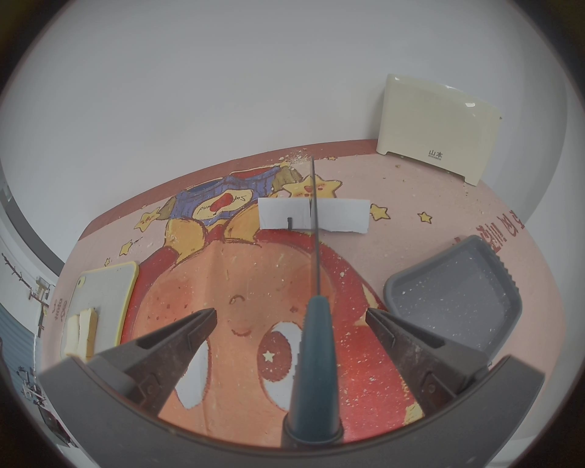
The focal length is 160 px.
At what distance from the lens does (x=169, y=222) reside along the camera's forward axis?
0.218 metres

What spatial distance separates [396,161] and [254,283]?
0.327 m

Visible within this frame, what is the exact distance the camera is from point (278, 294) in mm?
127

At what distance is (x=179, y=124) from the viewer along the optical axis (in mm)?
254

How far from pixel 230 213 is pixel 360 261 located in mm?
170

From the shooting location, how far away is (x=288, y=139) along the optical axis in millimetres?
328

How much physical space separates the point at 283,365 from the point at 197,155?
1.366 ft

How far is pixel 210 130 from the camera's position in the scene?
0.924ft

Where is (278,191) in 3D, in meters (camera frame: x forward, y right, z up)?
(0.225, -0.020, 0.063)

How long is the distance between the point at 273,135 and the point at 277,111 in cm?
5.1

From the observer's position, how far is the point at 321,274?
0.134m

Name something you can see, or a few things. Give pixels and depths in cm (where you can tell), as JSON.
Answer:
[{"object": "knife", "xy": [315, 366]}, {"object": "small white block", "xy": [340, 214], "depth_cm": 15.3}, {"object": "shallow grey tray", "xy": [457, 299]}]

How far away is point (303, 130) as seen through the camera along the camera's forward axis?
316 mm

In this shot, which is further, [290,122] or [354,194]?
[290,122]

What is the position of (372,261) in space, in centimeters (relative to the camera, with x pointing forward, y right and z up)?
(13.5, 7.4, -2.5)

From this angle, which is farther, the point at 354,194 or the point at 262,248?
the point at 354,194

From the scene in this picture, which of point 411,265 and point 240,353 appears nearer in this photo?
point 240,353

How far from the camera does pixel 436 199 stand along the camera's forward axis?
0.179 metres
